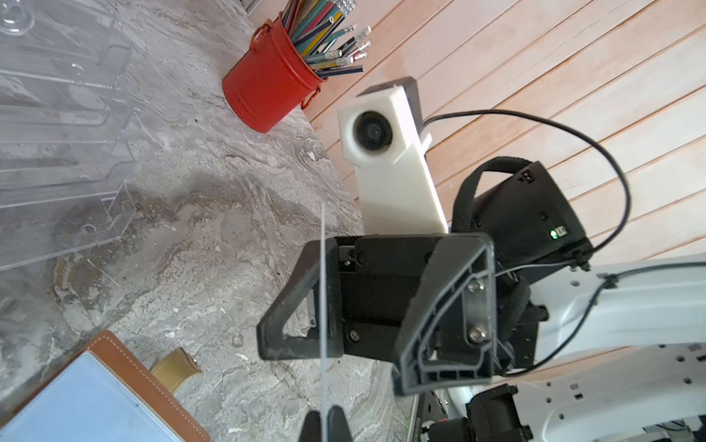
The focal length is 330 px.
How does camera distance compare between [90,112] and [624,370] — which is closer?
[90,112]

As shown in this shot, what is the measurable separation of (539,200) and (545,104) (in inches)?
19.00

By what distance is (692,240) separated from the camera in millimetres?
625

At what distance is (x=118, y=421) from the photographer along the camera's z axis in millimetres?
183

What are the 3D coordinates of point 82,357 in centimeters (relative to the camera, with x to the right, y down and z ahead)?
(-16.1, 7.6, 18.2)

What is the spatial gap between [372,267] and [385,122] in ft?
0.25

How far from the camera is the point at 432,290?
0.14 metres

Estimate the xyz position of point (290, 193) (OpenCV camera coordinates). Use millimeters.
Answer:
(-93, -37, 476)

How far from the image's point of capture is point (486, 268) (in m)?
0.16

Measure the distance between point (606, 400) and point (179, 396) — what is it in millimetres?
399

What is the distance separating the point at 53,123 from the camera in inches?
9.27

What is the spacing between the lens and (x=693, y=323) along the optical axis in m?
0.27

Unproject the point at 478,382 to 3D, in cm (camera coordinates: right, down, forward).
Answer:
(5.6, 6.9, 15.6)

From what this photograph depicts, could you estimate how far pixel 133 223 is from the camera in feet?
0.83

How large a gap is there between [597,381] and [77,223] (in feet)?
1.62

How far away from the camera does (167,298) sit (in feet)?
0.82

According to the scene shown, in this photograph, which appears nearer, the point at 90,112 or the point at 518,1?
the point at 90,112

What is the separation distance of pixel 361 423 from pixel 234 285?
0.702 ft

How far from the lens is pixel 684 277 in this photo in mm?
279

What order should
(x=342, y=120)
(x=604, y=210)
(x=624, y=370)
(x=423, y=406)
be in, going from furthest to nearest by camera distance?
(x=604, y=210) → (x=423, y=406) → (x=624, y=370) → (x=342, y=120)

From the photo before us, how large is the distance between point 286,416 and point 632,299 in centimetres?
29.7

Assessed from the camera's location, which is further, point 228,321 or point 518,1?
point 518,1

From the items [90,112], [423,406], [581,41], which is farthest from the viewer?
[581,41]
